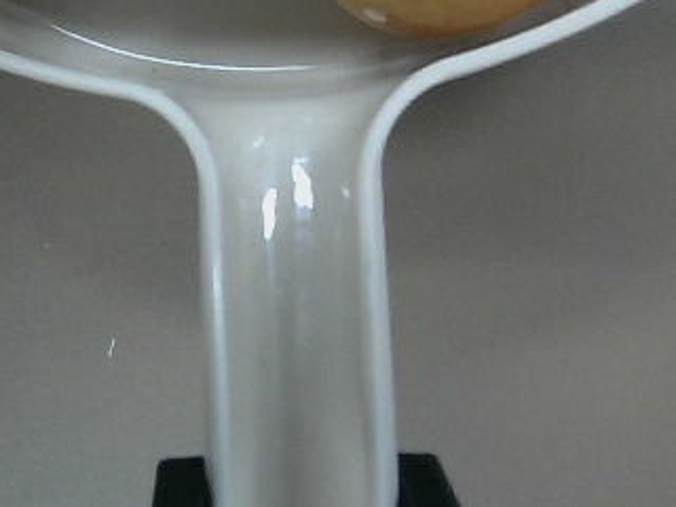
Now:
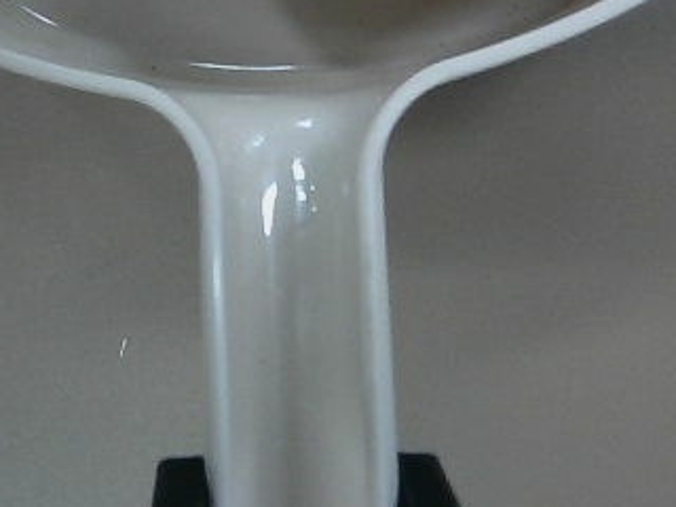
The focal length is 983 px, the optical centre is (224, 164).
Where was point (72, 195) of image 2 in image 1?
[62, 194]
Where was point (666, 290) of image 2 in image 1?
[656, 291]
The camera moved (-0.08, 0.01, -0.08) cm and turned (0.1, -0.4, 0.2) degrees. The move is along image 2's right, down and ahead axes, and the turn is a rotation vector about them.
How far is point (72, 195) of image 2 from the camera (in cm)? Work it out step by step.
In image 1: (62, 194)
Lens distortion: small
With the camera's turn undone = (62, 194) rotated by (-0.1, 0.4, -0.2) degrees = (69, 196)
Shift in x = 69 - 72 = -3 px, too small to triangulate
Depth by eye: about 24.8 cm
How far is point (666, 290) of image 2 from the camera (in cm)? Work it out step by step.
In image 1: (656, 291)
Lens distortion: small
With the camera's turn undone = (656, 291) rotated by (-0.1, 0.4, -0.2) degrees = (665, 292)
Shift in y = 292 - 290 = 2 px, too small to triangulate
Depth by eye: about 23.3 cm
